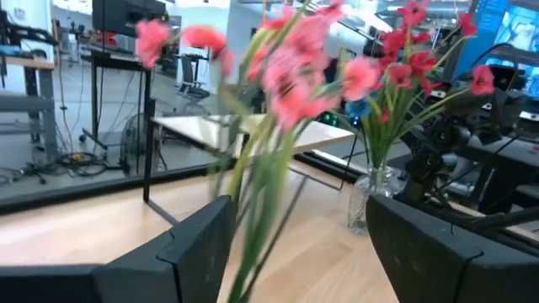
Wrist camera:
How far is the vase at <373, 184> from the end of the gripper fingers (m)? Round it. Answer in JSON. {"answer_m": 0.39}
